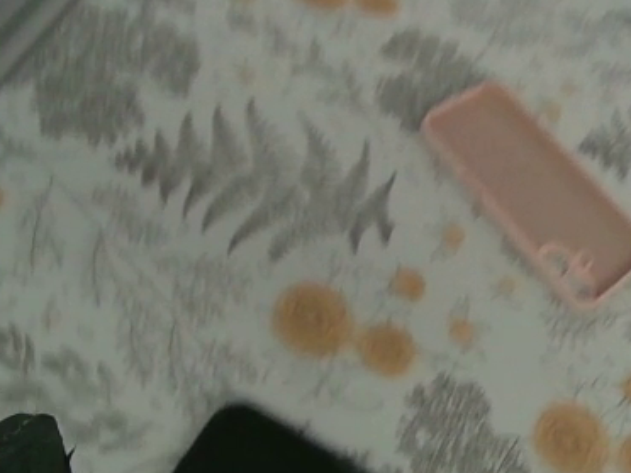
Seen from the camera, the case at (533,195) lies at a depth of 17.1 inches.
The point at (567,189) is more remote from the camera than the point at (255,468) by 4.0 inches.
From the lens, the point at (336,26) is about 18.8 inches away.
In camera coordinates, the point at (321,261) has a depth of 15.5 inches.
From the point at (321,261) to the case at (533,195) it is 5.5 inches.
The segment joining the point at (255,468) and the point at (567,189) has a length of 9.7 inches.
